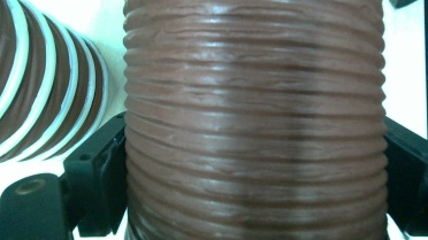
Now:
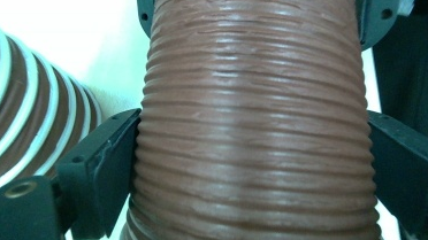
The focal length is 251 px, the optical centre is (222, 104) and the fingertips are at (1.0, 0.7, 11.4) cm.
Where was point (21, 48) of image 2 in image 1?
out of view
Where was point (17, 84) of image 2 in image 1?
[4, 40]
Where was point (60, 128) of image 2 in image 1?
[62, 87]
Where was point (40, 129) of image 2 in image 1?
[41, 88]
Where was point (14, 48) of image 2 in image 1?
out of view
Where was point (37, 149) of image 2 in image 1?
[40, 110]
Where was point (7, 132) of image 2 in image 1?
[3, 92]
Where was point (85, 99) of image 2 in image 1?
[88, 54]
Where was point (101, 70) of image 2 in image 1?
[105, 22]
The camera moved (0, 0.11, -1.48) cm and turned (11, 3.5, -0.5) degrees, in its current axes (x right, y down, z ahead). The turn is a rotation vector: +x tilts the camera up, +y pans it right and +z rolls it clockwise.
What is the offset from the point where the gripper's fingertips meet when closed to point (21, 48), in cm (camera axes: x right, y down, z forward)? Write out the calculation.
Same point in image 1: out of view, so can't triangulate
Depth by eye ~ 12.3 cm
Right of the camera ~ -10.0 cm
Down from the camera ~ -2.8 cm
Offset = (right, down, depth) - fingertips = (-10.0, -2.8, 12.3) - (1.0, 0.7, 11.4) = (-11.0, -3.5, 0.9) cm
Between the fingers? no
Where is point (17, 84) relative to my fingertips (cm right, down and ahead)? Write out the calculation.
Same point in image 1: (4, 40)
Lens distortion: small
With the camera's turn undone = (4, 40) rotated by (-11, -3.5, 0.5) degrees = (-16, 85)
Shift in x = -16 - 17 = -33 px
Pixels from centre = -16 - 222 = -238 px
Depth = (focal length * move right - pixels from centre * move ahead) / shift = (251 * 0 - (-238) * (-1.48)) / (-33) = (0 - 352.24) / (-33) = -352.24 / (-33) = 10.7 cm
Right of the camera = (x - centre x) * depth / focal length = (17 - 222) * 10.7 / 251 = -8.7 cm
Down from the camera = (y - centre y) * depth / focal length = (84 - 104) * 10.7 / 251 = -0.9 cm
Offset = (right, down, depth) - fingertips = (-8.7, -0.9, 10.7) - (1.0, 0.7, 11.4) = (-9.7, -1.6, -0.7) cm
Between the fingers? no
